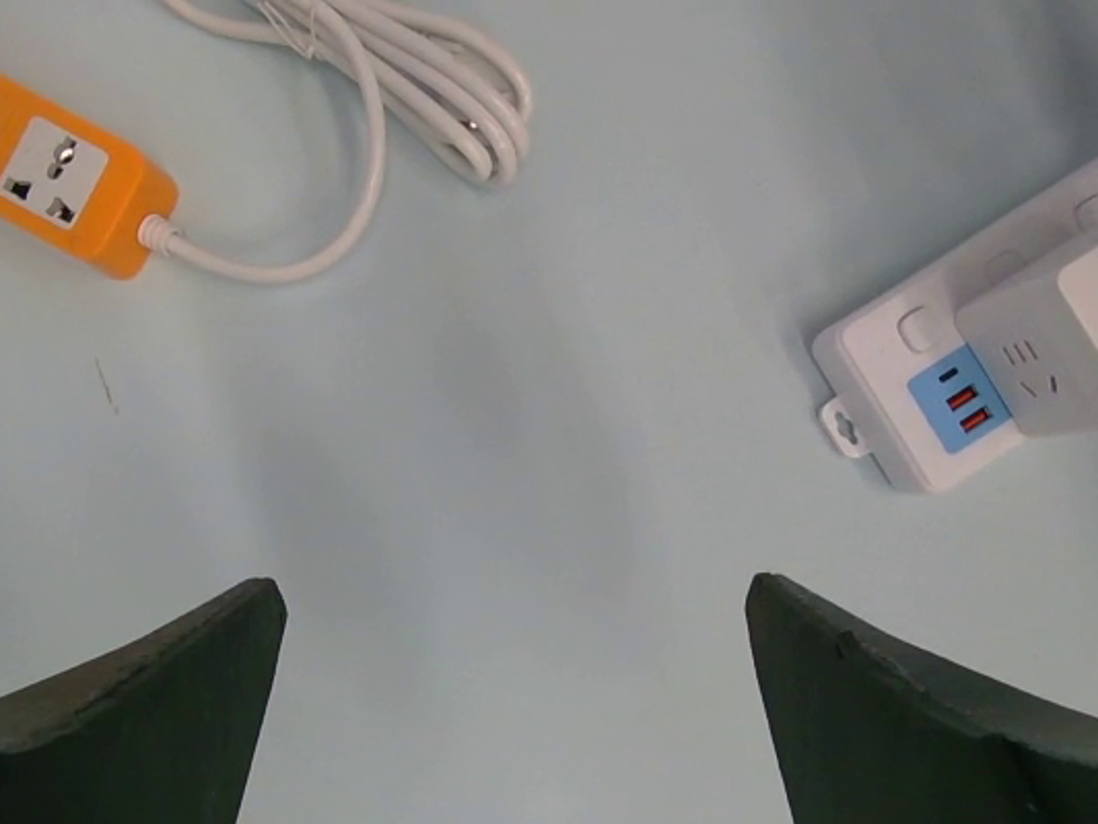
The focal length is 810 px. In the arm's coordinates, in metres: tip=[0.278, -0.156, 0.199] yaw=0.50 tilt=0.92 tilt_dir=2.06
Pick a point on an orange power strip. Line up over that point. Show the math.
Orange power strip: pixel (13, 155)
Where the gripper would land: (509, 543)
Error right in the image ≈ -0.188 m
Error up in the image ≈ 0.150 m
Image right, in the arm's axes = (cos(yaw), sin(yaw)) = (cos(0.50), sin(0.50)) = (0.878, 0.479)
Image up, in the arm's axes = (-sin(yaw), cos(yaw)) = (-0.479, 0.878)
Move = error right × image right + error up × image up = -0.188 × (0.878, 0.479) + 0.150 × (-0.479, 0.878) = (-0.237, 0.042) m
Target = tip + move = (0.278, -0.156) + (-0.237, 0.042) = (0.041, -0.114) m
Length of the move = √((-0.237)² + 0.042²) = 0.241 m
Lined up to begin with (within 0.02 m)? 0.241 ≥ 0.02, so no
